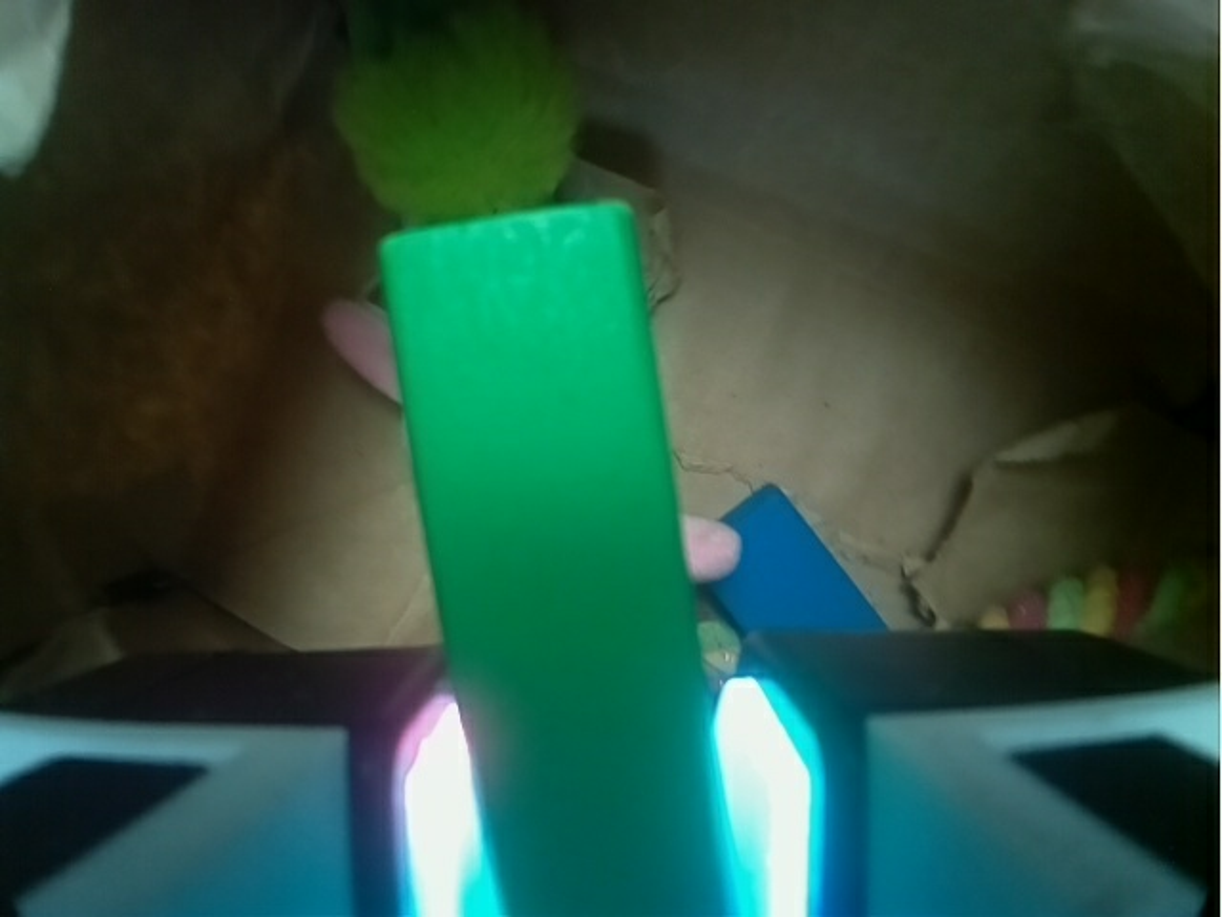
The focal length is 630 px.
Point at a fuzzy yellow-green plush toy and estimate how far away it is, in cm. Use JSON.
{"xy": [459, 107], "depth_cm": 12.1}
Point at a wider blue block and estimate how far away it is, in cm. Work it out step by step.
Location: (791, 566)
Edge pixels: (735, 626), (830, 552)
Size in pixels = √((830 - 735)² + (626 - 552)²) = 120 px
Real size ≈ 3.2 cm
Depth = focal length · real size / size in pixels = 630 · 3.2 / 120 = 16.8 cm
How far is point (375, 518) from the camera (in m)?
0.181
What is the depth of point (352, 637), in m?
0.179
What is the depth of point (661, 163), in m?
0.172
